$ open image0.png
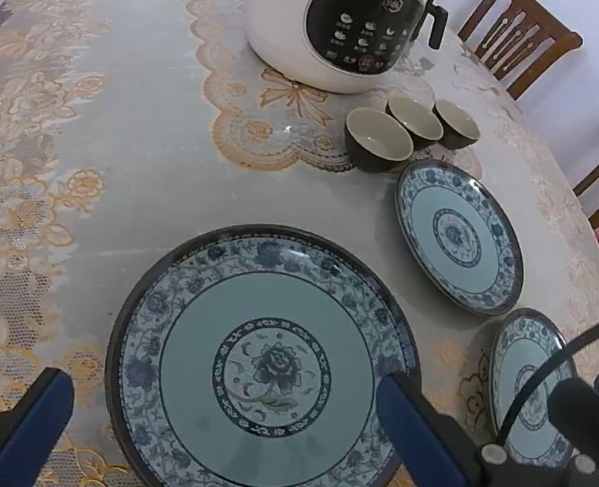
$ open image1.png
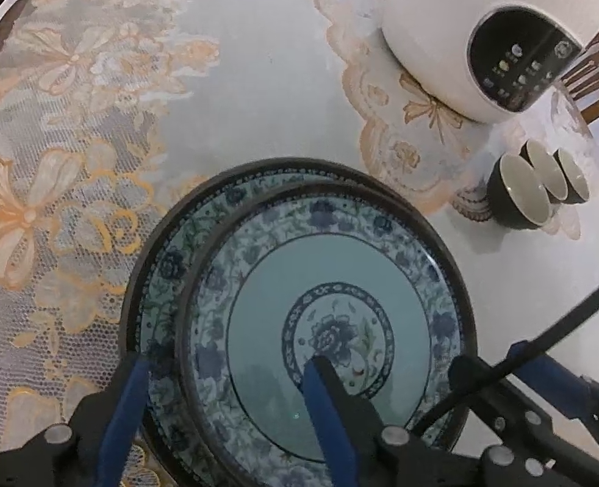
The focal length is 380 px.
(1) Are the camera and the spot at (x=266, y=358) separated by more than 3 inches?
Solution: yep
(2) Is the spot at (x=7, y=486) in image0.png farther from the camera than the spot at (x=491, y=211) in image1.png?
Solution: nope
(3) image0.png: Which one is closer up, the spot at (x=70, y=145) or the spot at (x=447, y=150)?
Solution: spot at (x=70, y=145)
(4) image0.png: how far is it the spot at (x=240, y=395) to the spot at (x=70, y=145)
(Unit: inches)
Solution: 8.4
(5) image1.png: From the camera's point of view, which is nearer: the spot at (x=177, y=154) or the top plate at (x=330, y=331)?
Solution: top plate at (x=330, y=331)
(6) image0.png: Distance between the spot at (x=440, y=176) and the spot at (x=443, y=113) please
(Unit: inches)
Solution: 3.6
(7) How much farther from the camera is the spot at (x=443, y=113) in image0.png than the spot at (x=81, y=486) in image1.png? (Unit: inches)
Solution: 12.7
